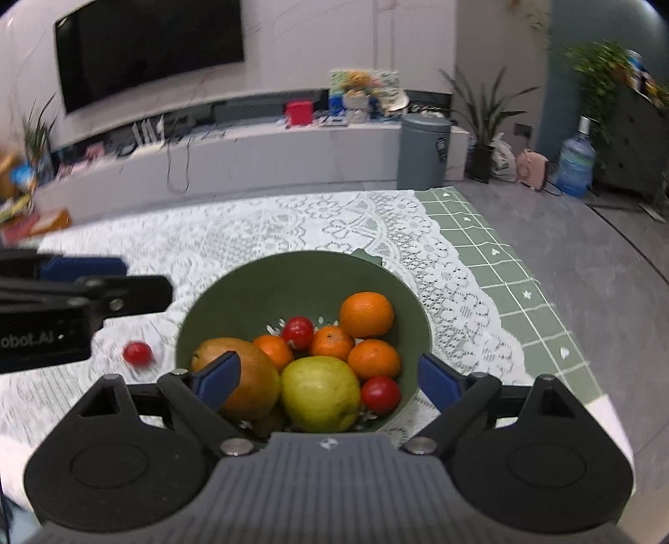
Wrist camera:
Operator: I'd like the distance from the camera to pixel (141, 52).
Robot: 1.13 m
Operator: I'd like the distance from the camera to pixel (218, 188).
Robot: 1.58 m
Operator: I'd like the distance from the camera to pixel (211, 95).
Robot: 1.46 m
